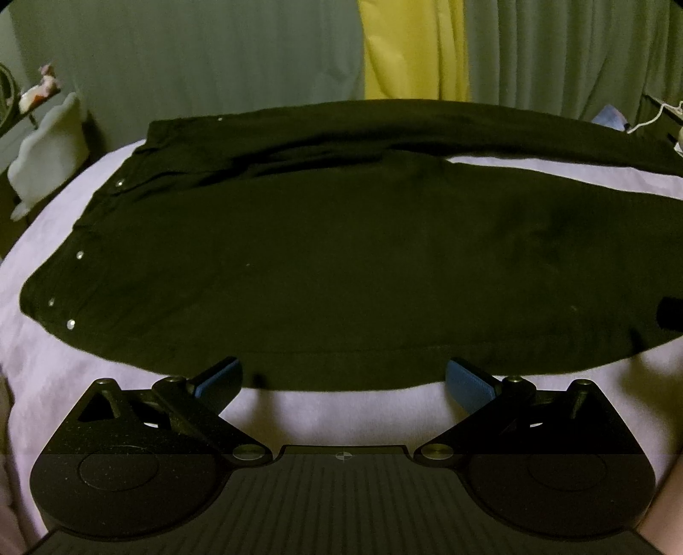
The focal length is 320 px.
Operator: camera to the spot at column 536, row 375 distance pls
Roughly is fine. Tell me briefly.
Robot: Maybe 16 cm.
Operator: Depth reading at the spot at column 185, row 337? Roughly is fine. Tell me briefly.
Robot: About 19 cm from the camera.
Operator: At what distance from the camera does the spot at column 312, row 275 appear? Roughly is fine. Tell me briefly.
Robot: Roughly 22 cm.
Operator: What's the depth to the spot at column 162, row 186? Roughly is fine. Tell me briefly.
Robot: That's 32 cm.
Operator: What is the distance between the camera and the spot at column 153, row 53? Roughly is fine. Tell me briefly.
Robot: Approximately 83 cm.
